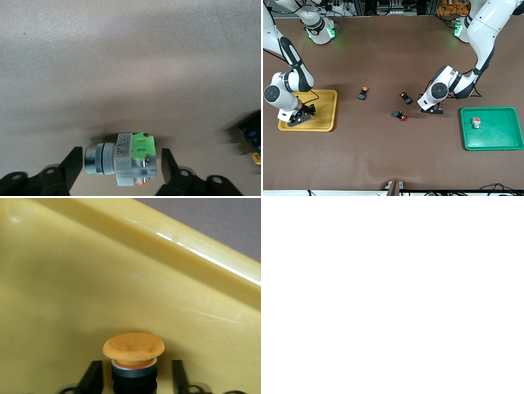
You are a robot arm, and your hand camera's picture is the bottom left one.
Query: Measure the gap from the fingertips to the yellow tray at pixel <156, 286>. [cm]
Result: 6.7 centimetres.
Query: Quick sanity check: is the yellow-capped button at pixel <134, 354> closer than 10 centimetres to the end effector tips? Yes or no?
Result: Yes.
